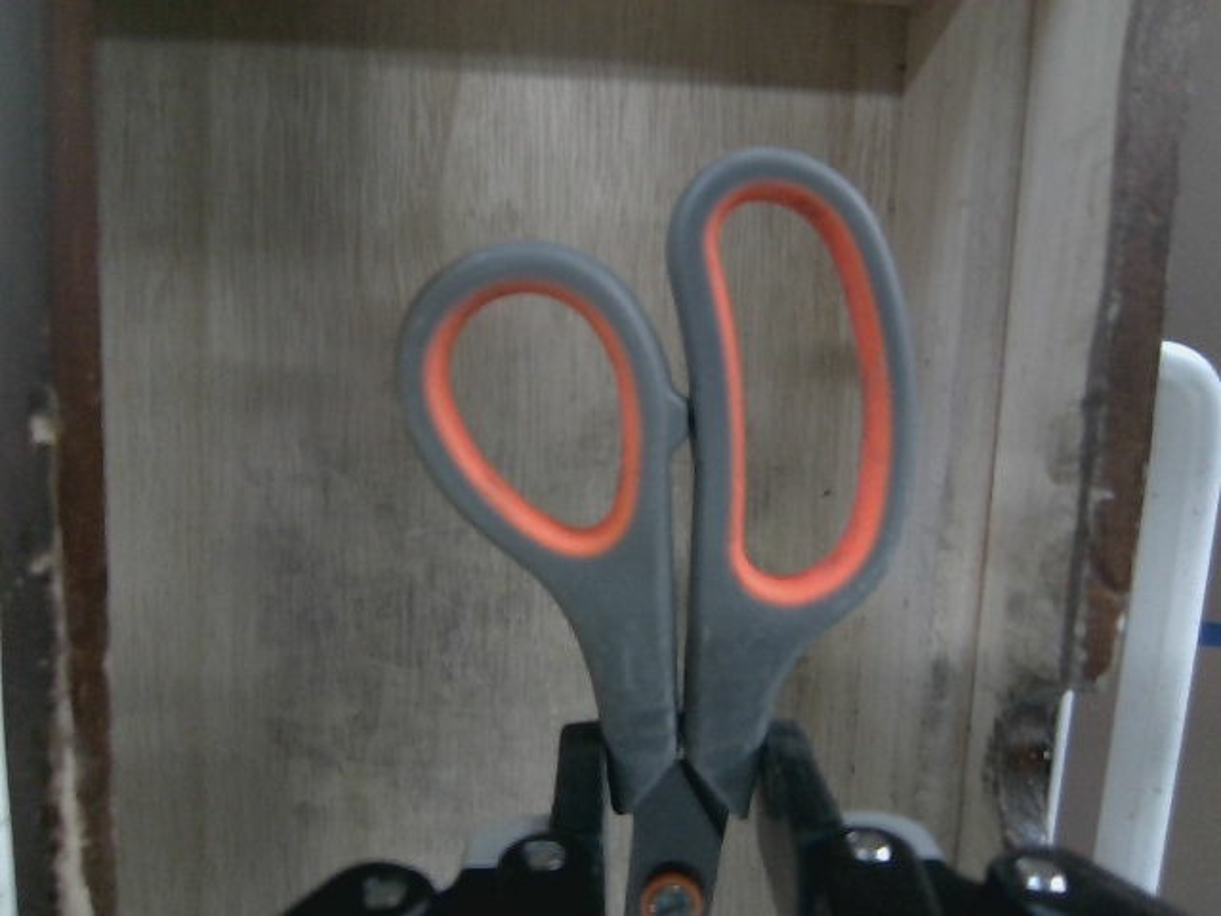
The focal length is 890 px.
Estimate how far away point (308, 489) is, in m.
0.201
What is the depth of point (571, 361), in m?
0.200
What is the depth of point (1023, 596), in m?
0.162
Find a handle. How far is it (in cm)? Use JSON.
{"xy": [756, 619], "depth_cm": 13.8}
